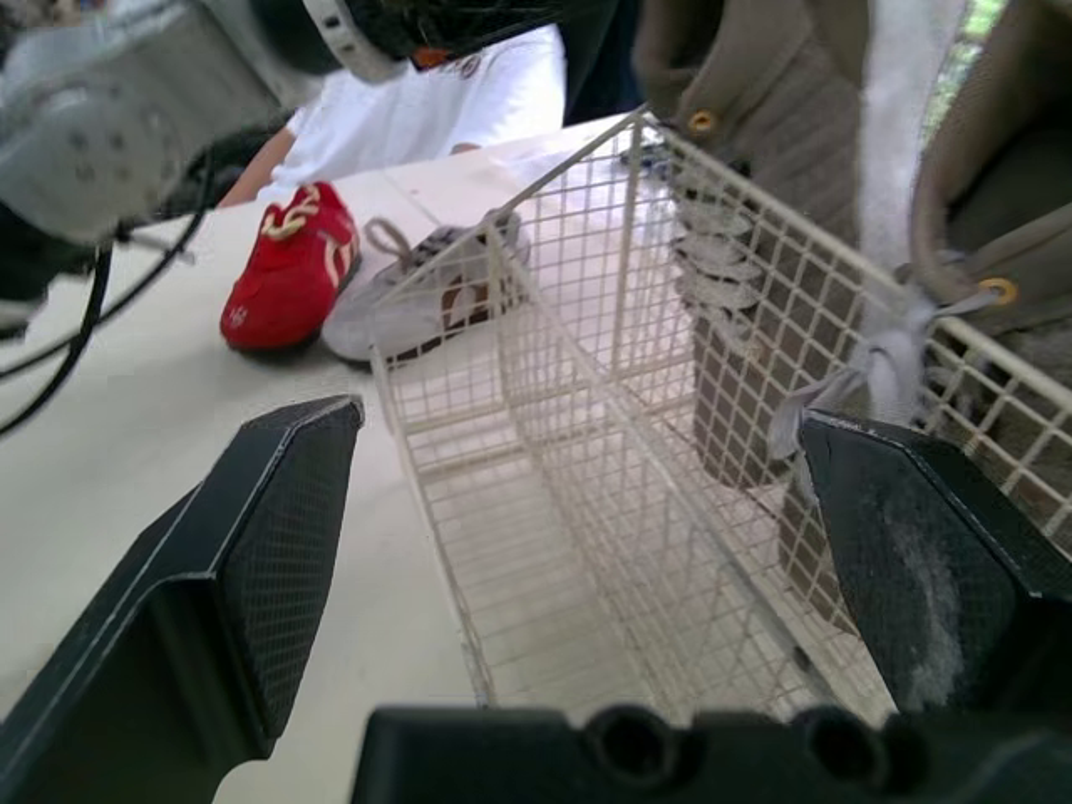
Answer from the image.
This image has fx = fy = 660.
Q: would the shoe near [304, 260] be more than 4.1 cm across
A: Yes
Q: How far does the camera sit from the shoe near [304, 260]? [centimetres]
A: 46.1
